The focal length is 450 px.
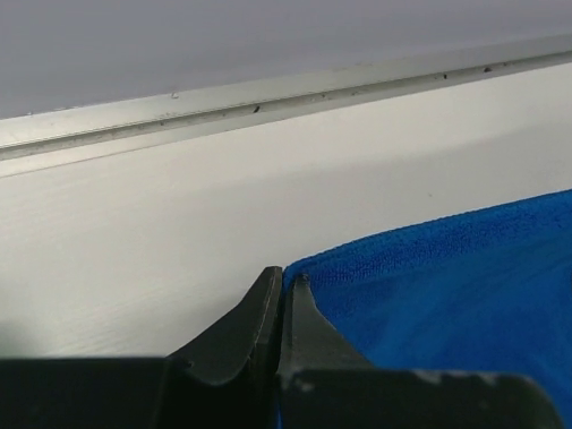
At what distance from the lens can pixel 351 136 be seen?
37.3cm

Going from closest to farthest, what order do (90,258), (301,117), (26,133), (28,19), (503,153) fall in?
(28,19), (90,258), (26,133), (301,117), (503,153)

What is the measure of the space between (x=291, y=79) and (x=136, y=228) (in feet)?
0.600

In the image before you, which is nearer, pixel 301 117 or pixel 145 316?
pixel 145 316

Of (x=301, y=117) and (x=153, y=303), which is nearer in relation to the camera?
(x=153, y=303)

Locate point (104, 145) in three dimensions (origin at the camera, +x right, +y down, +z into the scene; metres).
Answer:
(-0.130, -0.049, 0.324)

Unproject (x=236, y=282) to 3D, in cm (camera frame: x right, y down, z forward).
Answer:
(-3.4, 4.7, 30.8)

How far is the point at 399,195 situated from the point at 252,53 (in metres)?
0.163

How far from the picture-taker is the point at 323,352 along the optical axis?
0.263 feet

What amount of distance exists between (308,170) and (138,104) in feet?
0.453

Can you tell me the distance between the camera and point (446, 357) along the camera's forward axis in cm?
32.7

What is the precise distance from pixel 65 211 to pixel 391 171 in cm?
24.8

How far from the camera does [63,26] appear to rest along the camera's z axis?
0.266m

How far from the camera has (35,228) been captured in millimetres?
285

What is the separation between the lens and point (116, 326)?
278mm

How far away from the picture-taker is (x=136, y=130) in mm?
336

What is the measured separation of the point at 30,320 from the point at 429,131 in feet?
1.118

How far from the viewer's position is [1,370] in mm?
34

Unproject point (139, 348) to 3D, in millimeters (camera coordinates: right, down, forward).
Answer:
(-91, 84, 278)

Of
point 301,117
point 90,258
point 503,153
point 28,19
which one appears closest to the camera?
point 28,19

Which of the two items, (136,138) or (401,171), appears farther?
(401,171)

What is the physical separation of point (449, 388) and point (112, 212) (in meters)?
0.299

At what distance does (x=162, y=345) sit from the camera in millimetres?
282
